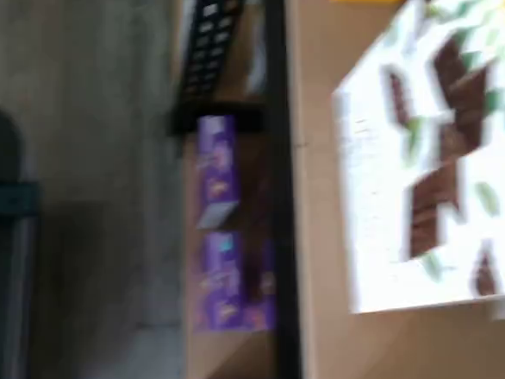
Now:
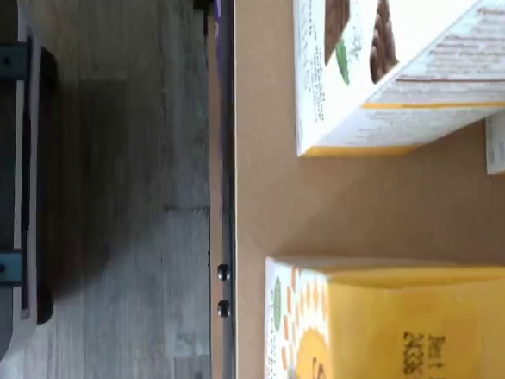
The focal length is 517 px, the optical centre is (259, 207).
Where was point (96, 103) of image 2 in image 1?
[70, 223]
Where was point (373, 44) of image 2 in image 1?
[479, 272]
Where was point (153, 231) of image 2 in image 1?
[124, 351]
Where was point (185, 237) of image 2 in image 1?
[156, 356]
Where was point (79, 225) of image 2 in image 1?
[47, 347]
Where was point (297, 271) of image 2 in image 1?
out of view
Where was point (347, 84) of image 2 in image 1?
[438, 282]
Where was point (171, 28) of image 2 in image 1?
[146, 154]
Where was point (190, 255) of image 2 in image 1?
[160, 375]
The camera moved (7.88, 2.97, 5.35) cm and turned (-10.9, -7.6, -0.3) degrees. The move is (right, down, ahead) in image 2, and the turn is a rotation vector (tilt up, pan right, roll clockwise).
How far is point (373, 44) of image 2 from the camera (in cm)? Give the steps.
In image 1: (479, 272)
Lens distortion: small
Without the rotation = (479, 272) rotated by (10.9, 7.6, 0.3) degrees = (564, 176)
Disparity in x = 564 - 373 = 191 px
Pixels from centre = 564 - 259 = 305 px
Depth = (focal length * move right - pixels from centre * move ahead) / disparity = (517 * 7.88 - 305 * 5.35) / 191 = (4073.96 - 1631.75) / 191 = 2442.21 / 191 = 12.8 cm
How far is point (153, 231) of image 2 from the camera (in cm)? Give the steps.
In image 1: (124, 351)
Lens distortion: small
Without the rotation = (124, 351) rotated by (10.9, 7.6, 0.3) degrees = (198, 246)
Disparity in x = 198 - 153 = 45 px
Pixels from centre = 198 - 259 = -61 px
Depth = (focal length * move right - pixels from centre * move ahead) / disparity = (517 * 7.88 - (-61) * 5.35) / 45 = (4073.96 - (-326.35)) / 45 = 4400.31 / 45 = 97.8 cm
